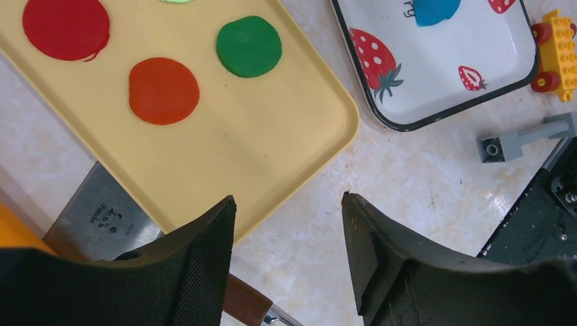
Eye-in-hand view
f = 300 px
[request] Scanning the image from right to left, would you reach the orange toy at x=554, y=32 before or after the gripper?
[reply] Before.
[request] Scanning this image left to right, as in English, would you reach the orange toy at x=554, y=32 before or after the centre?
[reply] After.
